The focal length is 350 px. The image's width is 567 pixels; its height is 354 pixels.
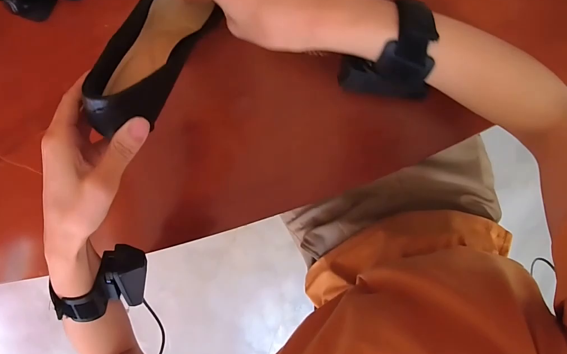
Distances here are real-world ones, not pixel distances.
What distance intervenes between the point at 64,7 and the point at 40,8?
0.04m

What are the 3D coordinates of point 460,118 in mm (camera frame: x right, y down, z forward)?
(161, -47, 279)

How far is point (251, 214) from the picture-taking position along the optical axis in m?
0.35

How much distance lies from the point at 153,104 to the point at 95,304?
180mm

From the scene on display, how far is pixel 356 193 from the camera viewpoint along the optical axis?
0.51 metres

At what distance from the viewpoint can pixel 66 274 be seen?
221mm

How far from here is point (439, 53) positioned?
19.3 centimetres

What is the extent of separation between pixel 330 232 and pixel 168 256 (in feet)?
2.83

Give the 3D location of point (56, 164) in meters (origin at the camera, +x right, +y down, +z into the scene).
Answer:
(-0.149, -0.005, 0.194)

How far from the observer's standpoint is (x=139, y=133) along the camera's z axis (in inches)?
8.20

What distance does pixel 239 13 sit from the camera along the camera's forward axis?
0.22m

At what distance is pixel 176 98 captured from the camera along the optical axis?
13.72 inches

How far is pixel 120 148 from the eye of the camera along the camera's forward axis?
0.671 feet

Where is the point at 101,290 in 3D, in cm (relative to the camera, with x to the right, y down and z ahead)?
(-15.2, 10.3, 25.9)

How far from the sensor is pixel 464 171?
48.1cm
